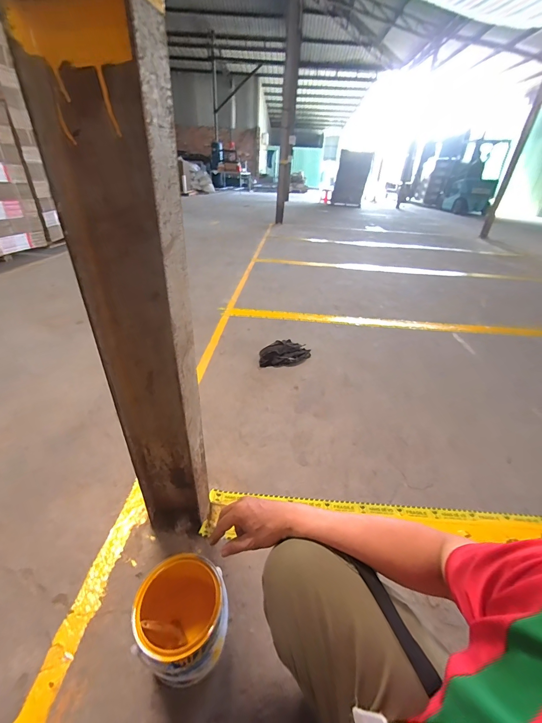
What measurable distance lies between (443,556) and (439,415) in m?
1.092

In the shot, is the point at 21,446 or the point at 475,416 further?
the point at 475,416

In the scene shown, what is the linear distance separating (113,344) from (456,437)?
1.300 metres

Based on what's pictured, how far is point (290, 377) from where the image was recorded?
147.1 centimetres

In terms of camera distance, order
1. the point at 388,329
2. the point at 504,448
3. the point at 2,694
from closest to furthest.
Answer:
the point at 2,694, the point at 504,448, the point at 388,329

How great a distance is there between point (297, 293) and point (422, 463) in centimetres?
170.1

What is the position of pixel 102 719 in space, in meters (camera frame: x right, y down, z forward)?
(-0.306, 0.653, 0.545)

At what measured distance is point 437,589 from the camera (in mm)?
396

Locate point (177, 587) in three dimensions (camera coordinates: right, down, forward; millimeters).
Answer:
(-203, 495, 653)

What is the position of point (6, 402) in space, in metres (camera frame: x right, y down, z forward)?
(-1.131, 0.175, 1.279)

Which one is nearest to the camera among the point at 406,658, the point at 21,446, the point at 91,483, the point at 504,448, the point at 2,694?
the point at 406,658

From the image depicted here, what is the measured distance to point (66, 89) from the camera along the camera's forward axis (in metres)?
0.369

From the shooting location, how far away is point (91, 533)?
0.826 meters

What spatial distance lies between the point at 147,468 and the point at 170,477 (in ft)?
0.211

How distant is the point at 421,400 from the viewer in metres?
1.448

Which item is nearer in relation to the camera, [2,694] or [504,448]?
[2,694]

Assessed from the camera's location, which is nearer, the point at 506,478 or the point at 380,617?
the point at 380,617

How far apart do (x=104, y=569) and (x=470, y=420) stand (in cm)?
144.5

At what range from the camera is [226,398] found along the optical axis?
132.8 cm

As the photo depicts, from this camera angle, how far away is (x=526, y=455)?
1.193m

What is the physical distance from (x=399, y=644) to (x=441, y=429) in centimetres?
105.9

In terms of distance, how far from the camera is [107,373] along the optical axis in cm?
57.1

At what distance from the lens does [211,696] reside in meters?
0.577
